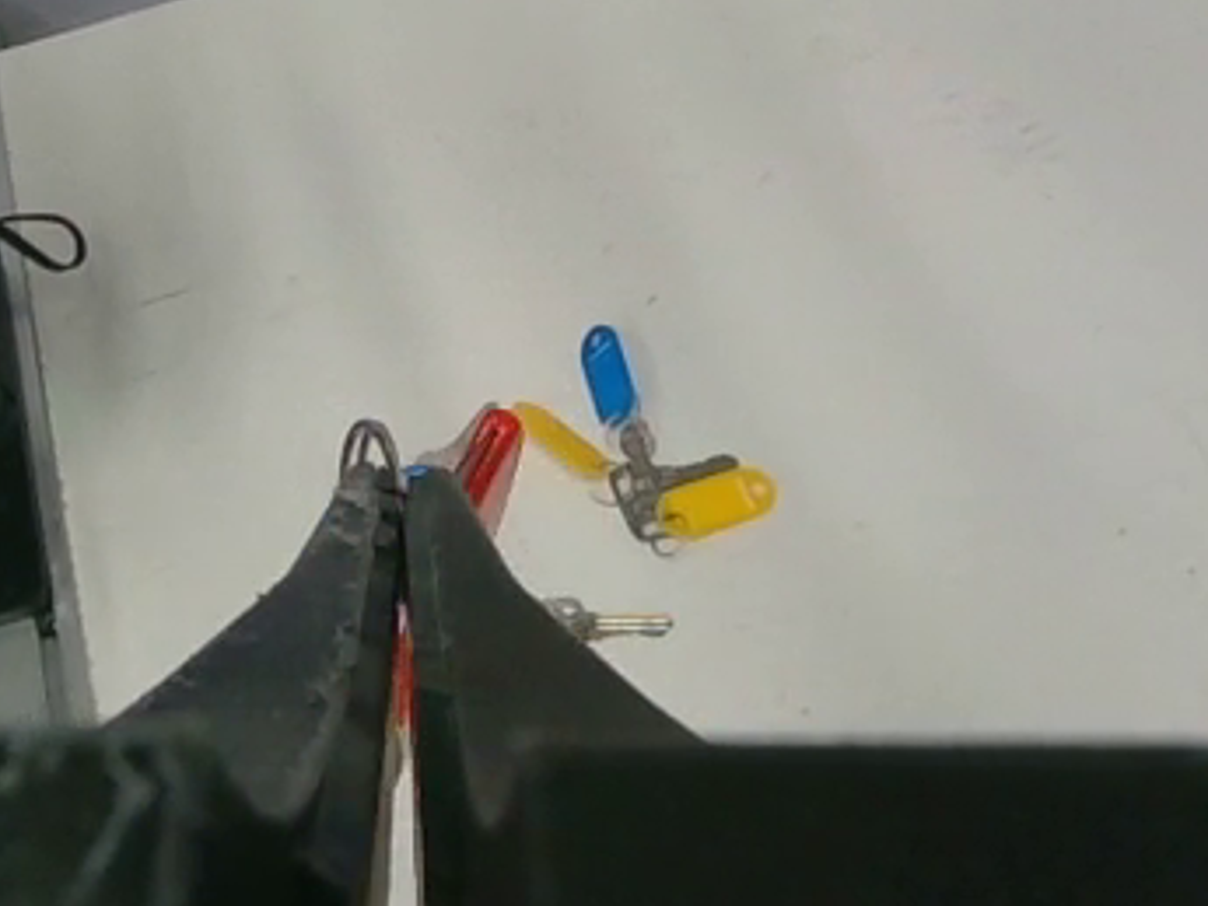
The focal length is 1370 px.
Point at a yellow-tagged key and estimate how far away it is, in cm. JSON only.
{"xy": [698, 508], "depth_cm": 53.9}
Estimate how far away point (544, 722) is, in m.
0.081
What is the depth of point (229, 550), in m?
0.557
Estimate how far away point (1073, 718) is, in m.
0.479
